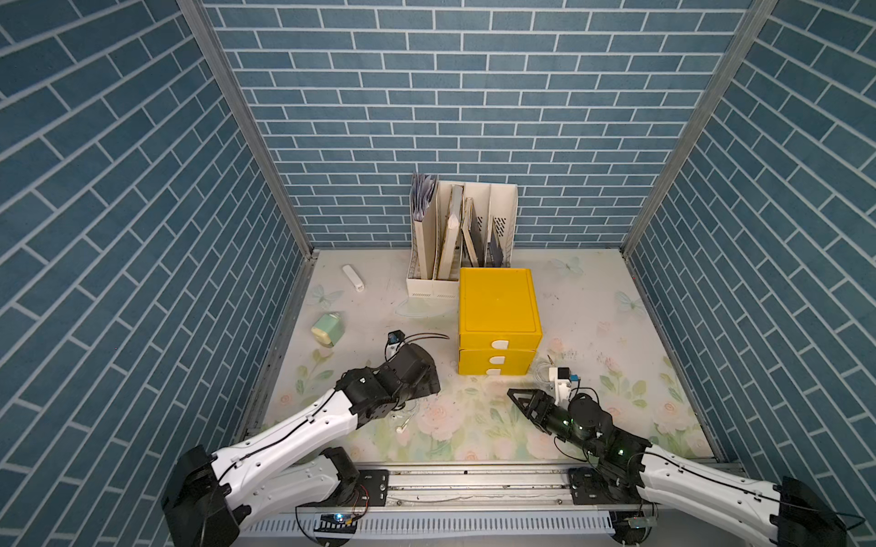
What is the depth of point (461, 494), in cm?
74.7
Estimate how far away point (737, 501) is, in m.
0.499
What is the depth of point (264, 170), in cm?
99.0
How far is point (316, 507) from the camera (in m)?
0.722
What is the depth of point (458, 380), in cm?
92.2
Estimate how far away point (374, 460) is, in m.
0.793
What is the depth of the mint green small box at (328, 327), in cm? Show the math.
True size ≈ 9.3 cm
Endpoints: (320, 342), (335, 312)
Size in pixels = √((335 − 320)² + (342 − 312)²) = 34 px
Focal length ≈ 340 px
Depth = focal length × true size / size in pixels = 340 × 9.3 / 34 = 93.0 cm
